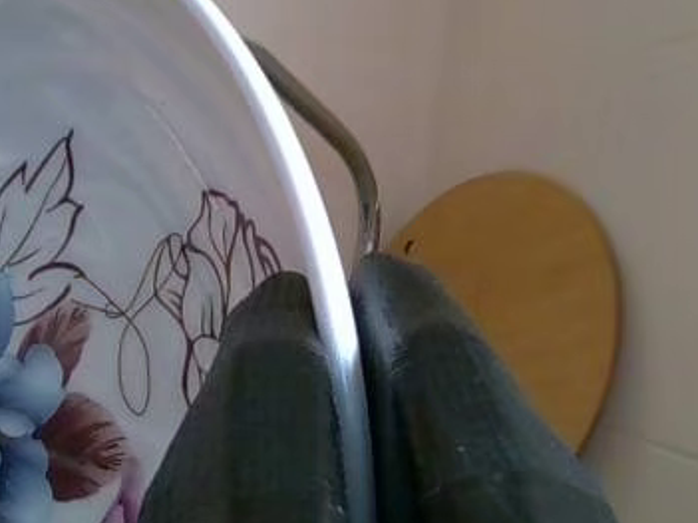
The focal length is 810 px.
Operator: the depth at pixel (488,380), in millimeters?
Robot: 68 mm
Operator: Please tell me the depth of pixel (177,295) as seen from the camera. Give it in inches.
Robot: 4.6 in
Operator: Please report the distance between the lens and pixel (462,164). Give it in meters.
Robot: 0.770 m
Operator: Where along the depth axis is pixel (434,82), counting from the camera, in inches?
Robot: 32.7 in
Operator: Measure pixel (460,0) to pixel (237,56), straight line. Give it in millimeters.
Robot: 778 mm
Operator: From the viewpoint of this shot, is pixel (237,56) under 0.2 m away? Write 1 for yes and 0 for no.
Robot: 1
